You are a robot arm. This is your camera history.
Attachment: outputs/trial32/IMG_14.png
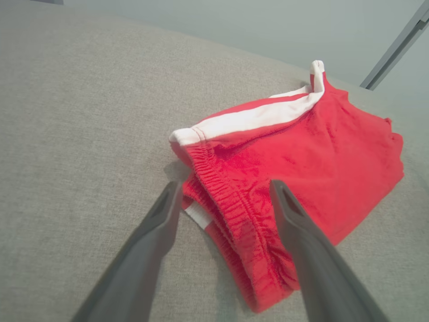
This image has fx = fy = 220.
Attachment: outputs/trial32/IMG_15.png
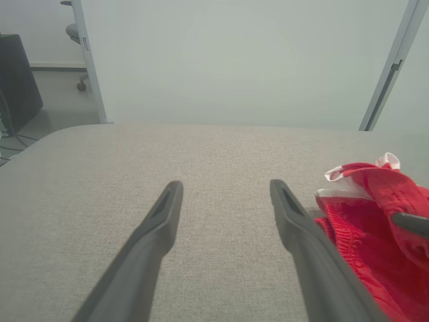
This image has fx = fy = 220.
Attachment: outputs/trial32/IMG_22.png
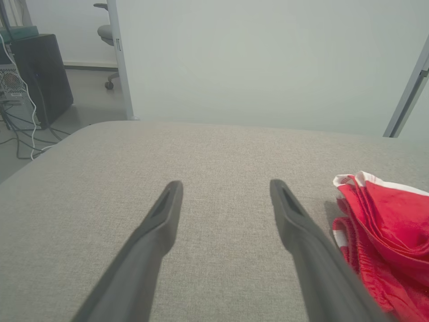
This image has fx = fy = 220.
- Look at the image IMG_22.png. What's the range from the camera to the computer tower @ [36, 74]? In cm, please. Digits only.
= 125.6
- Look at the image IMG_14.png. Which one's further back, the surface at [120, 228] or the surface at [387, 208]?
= surface at [387, 208]
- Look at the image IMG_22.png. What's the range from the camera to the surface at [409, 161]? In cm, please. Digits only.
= 37.6
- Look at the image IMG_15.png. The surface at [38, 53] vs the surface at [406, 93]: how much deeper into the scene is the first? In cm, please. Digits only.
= 171.2
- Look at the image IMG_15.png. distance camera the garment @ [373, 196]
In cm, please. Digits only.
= 18.7
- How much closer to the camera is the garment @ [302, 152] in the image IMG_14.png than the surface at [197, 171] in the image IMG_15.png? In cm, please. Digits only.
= 13.2
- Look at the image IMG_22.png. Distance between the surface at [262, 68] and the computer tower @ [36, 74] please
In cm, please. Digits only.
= 126.9
